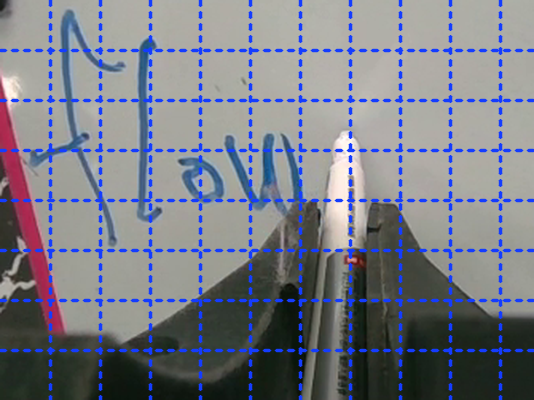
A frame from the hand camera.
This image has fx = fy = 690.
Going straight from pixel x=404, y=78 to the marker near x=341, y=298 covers 9.7 centimetres.
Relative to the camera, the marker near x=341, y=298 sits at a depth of 12.0 centimetres.
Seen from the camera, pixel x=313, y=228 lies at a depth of 13.0 centimetres.
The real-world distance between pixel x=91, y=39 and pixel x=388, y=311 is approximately 15.9 centimetres.
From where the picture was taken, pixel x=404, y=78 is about 19.7 centimetres away.
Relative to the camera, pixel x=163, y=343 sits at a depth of 7.9 centimetres.
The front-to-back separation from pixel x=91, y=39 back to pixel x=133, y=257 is 3.4 centimetres.
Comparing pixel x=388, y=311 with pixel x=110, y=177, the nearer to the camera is pixel x=388, y=311.
